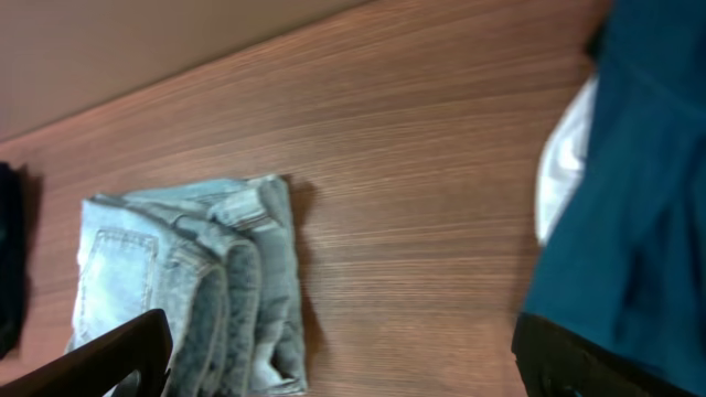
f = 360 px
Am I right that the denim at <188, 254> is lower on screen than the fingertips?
no
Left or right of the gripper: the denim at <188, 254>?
left
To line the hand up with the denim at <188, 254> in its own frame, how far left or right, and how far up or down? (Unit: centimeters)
left by 13 and down by 9
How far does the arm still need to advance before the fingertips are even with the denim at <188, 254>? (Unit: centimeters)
17
